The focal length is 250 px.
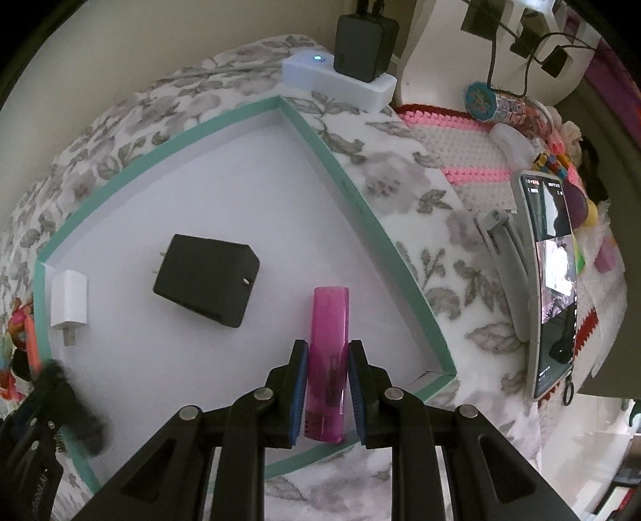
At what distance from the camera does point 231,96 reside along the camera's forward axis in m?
0.193

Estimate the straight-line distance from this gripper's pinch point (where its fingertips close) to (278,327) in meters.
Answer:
0.032

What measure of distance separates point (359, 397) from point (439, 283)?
10.4 cm

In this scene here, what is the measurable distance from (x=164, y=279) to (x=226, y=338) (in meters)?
0.050

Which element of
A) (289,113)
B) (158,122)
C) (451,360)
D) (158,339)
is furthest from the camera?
(158,122)

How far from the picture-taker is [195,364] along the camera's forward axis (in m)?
0.131

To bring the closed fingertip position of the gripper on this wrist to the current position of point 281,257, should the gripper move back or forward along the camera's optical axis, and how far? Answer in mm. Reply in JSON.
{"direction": "forward", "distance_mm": 20}

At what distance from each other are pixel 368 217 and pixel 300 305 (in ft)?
0.211

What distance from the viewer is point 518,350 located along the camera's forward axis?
0.470 ft

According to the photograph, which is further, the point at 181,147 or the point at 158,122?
the point at 158,122

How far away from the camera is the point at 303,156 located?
0.169 meters

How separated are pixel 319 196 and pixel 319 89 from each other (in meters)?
0.139

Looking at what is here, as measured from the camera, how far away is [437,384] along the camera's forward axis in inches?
4.53

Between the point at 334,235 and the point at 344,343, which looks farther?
the point at 334,235

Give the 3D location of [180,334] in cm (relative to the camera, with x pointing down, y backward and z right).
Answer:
(3.3, -13.4, -9.2)

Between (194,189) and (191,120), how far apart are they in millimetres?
101

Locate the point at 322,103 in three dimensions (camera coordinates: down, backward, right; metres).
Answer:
(-0.174, -0.193, -0.002)

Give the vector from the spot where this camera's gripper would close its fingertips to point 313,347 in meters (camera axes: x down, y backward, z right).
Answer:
(-0.004, 0.008, -0.007)

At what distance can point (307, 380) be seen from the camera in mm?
117

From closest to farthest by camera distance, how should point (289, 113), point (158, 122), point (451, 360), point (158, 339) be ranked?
point (451, 360), point (158, 339), point (289, 113), point (158, 122)

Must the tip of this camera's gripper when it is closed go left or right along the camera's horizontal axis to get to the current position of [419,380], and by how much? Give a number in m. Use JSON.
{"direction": "right", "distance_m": 0.056}

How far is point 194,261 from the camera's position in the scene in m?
0.118

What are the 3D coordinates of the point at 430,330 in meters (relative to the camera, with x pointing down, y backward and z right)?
(0.025, -0.122, 0.057)

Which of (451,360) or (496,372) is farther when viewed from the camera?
(496,372)

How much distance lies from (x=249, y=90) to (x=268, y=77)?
0.113 ft

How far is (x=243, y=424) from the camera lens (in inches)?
2.43

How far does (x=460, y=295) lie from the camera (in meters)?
0.151
